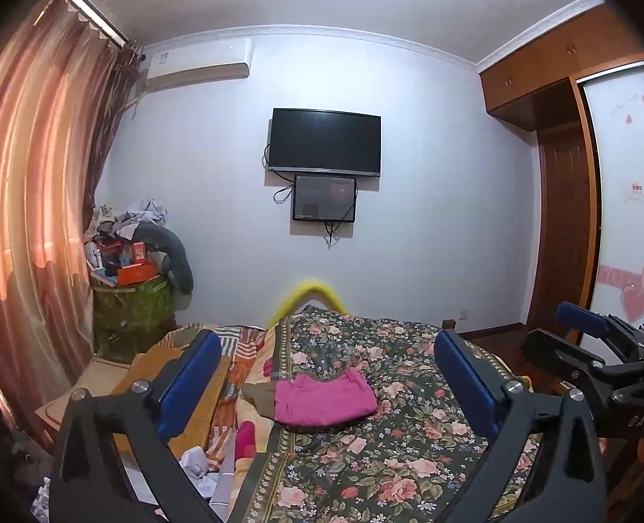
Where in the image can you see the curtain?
(36,240)

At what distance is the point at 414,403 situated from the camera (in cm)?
53.6

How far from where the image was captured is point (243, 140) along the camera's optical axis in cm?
155.3

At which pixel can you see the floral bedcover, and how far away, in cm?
(410,450), 37.6 cm

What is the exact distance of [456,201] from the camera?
177.7cm

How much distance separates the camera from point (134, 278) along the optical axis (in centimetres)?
117.1

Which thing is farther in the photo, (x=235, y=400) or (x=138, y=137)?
(x=138, y=137)

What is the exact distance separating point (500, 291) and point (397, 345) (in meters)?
1.791

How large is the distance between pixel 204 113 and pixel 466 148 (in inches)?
79.86

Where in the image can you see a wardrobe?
(566,240)

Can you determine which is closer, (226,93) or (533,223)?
(226,93)

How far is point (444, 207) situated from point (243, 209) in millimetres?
1454

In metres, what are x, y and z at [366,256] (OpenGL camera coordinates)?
(0.304, 0.038, -1.765)

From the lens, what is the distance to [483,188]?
1791mm

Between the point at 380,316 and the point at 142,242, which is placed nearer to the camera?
the point at 142,242

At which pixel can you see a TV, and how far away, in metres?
[326,143], 1.546 metres

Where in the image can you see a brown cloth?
(259, 398)

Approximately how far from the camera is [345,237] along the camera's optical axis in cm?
172.9

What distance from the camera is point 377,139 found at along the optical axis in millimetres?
1575

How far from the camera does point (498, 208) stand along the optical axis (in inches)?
72.39

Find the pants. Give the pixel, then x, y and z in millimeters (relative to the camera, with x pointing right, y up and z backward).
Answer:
(324,400), at (5, -349, -584)

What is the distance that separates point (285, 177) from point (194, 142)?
730 millimetres

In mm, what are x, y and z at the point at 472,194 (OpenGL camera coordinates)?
(1219, 539, -1786)
